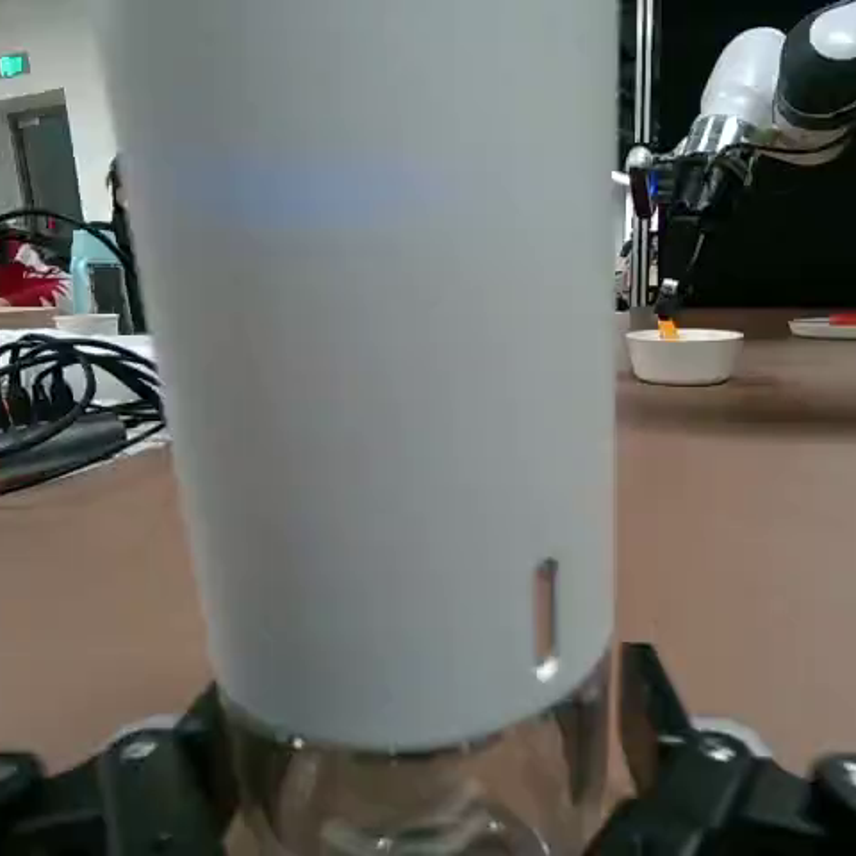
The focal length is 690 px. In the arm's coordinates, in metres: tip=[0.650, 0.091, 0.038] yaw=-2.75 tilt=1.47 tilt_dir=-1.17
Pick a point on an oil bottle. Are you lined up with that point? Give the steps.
Oil bottle: pixel (361, 357)
Spot straight below the gripper: (463, 798)
Offset right in the image ≈ -0.001 m
Offset up in the image ≈ -0.065 m, ignoring height (the point only appears above the landing spot because of the viewpoint)
Image right, in the arm's axes = (cos(yaw), sin(yaw)) = (cos(-2.75), sin(-2.75)) = (-0.924, -0.382)
Image up, in the arm's axes = (-sin(yaw), cos(yaw)) = (0.382, -0.924)
Move = offset right * image right + offset up * image up = -0.001 * (-0.924, -0.382) + (-0.065) * (0.382, -0.924) = (-0.024, 0.060) m
Goal = tip + move = (0.650, 0.091) + (-0.024, 0.060) = (0.626, 0.151) m
Distance to move = sqrt((-0.024)^2 + 0.060^2) = 0.065 m
Lined up (within 0.02 m)? 0.065 >= 0.02, so no
